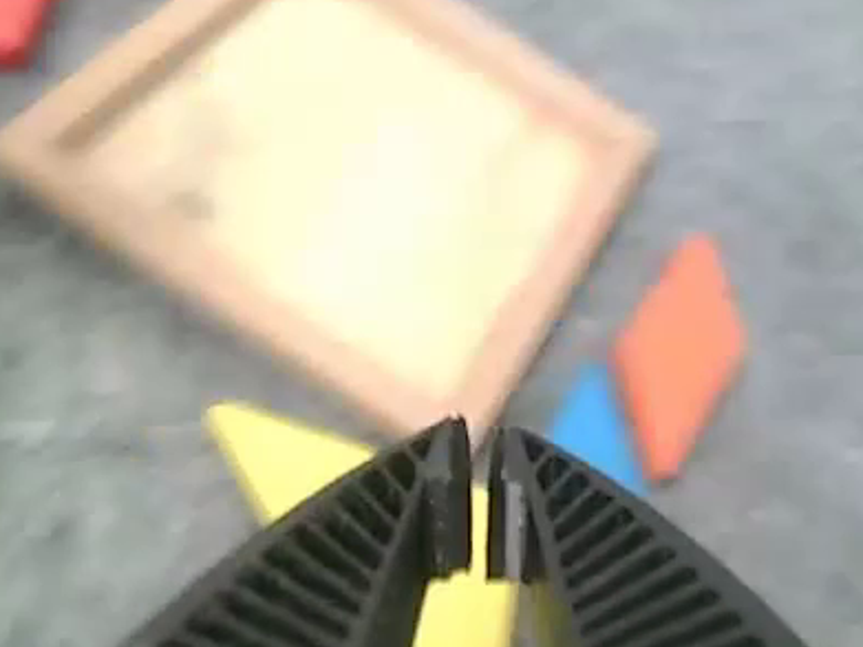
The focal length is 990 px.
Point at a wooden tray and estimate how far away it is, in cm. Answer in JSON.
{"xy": [321, 149], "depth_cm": 24.5}
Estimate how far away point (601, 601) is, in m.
0.094
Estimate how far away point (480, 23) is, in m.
0.278
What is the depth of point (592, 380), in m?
0.237
